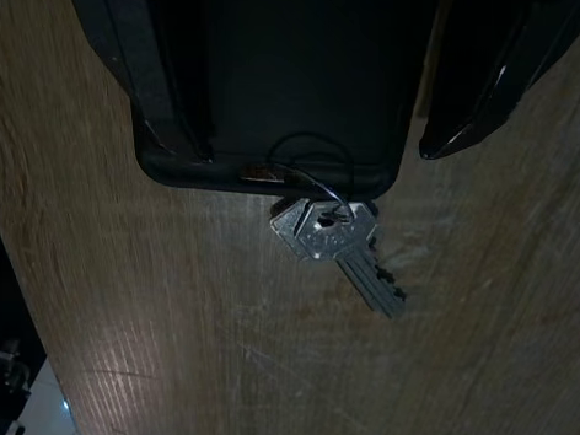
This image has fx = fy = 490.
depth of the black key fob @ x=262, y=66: 4 in
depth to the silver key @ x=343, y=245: 6 in
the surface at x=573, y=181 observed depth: 5 in
